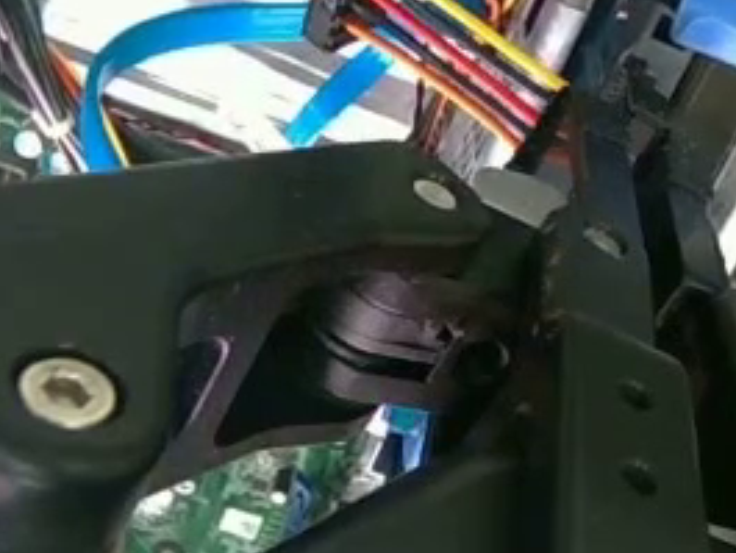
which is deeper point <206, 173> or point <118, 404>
point <206, 173>

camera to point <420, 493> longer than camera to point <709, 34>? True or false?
false

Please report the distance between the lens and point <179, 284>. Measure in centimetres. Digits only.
8.7

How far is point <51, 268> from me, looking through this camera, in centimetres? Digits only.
8.3

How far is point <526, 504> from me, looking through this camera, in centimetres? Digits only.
8.1

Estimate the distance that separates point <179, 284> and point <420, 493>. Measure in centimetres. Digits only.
2.4

